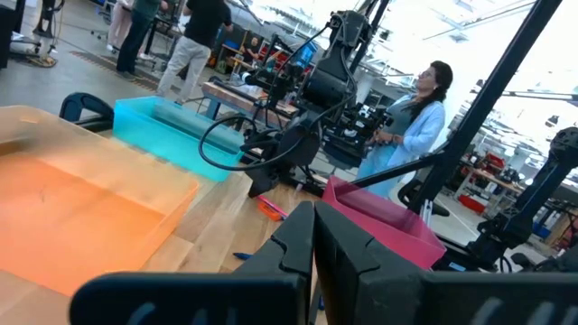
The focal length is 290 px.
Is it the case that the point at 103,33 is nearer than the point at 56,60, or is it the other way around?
the point at 56,60

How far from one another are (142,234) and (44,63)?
162.58 inches

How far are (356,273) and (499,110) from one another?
549.2cm

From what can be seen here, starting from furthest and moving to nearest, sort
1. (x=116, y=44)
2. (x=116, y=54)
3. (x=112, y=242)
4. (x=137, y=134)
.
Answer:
(x=116, y=54), (x=116, y=44), (x=137, y=134), (x=112, y=242)

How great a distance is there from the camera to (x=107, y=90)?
337.3cm

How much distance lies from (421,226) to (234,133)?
0.518 metres

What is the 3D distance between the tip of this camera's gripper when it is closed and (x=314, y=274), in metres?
0.360

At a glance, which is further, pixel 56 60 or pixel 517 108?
pixel 517 108

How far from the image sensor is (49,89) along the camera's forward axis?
273.9cm

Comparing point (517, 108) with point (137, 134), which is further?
point (517, 108)

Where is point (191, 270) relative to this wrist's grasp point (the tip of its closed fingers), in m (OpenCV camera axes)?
(-0.129, 0.107, 0.241)

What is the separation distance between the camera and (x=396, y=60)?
460.8cm

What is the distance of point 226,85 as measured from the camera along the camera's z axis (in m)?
1.990

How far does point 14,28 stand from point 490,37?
6.179 metres

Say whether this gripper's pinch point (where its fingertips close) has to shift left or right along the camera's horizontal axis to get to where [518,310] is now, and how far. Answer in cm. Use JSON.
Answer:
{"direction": "right", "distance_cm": 1.9}

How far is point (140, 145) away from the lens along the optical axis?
58.4cm

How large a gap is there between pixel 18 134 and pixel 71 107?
0.223m

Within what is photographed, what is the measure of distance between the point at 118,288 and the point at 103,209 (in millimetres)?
411

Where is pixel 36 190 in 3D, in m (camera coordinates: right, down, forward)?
(-0.312, 0.031, 0.354)

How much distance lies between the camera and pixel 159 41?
4.542m

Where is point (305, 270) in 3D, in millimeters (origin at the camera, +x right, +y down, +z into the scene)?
(3, 22, 60)

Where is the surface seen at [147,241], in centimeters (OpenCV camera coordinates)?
(-14.3, 7.6, 29.0)

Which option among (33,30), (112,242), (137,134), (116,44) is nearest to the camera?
(112,242)

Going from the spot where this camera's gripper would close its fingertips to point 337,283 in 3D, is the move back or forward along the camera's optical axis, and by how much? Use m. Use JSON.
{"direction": "back", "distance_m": 0.035}

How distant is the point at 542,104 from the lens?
4.154 meters

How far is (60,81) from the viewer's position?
9.937ft

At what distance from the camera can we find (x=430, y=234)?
0.659 meters
